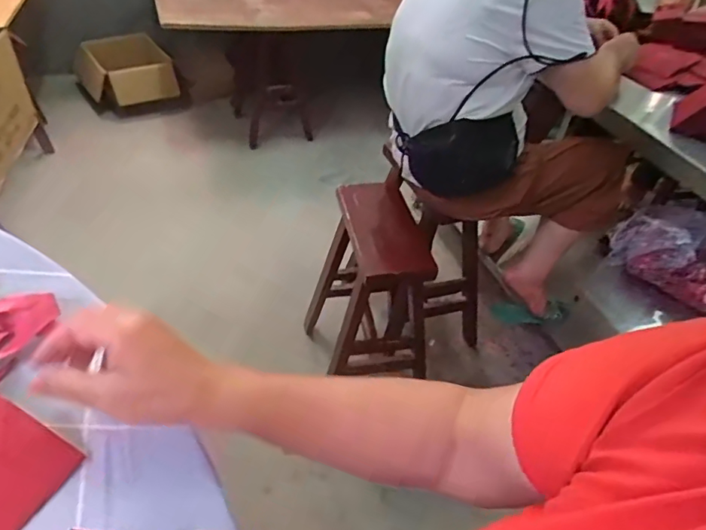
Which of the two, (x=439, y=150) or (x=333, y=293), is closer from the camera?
(x=439, y=150)

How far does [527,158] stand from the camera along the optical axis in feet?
3.658

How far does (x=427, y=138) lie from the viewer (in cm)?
108.7

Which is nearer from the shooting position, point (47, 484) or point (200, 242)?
point (47, 484)

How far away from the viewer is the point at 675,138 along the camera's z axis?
3.361 feet

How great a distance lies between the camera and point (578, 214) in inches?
50.88

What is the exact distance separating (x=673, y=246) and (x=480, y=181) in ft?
3.002

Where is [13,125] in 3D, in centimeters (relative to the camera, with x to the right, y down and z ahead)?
(-82.6, -33.9, 125.5)

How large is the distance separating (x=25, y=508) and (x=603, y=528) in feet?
1.143

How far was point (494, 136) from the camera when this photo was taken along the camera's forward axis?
1.073m

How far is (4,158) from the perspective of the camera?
1.238 metres

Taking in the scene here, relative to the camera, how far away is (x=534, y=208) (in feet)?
4.084

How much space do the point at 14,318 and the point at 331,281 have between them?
106.6cm

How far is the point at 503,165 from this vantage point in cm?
109.9

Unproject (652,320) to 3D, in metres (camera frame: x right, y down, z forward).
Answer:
(0.998, 0.184, 1.719)

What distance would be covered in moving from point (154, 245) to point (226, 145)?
1243mm

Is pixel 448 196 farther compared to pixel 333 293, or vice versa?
pixel 333 293

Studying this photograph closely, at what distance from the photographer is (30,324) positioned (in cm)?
44.9

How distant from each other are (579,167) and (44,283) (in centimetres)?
109.4

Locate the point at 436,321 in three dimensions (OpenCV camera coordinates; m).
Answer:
(0.262, 0.177, 1.628)

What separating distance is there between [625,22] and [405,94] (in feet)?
3.109

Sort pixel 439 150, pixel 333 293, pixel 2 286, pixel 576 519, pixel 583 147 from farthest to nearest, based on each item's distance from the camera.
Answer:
pixel 333 293
pixel 583 147
pixel 439 150
pixel 2 286
pixel 576 519

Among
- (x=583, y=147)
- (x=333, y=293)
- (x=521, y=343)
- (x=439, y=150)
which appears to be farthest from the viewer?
(x=521, y=343)
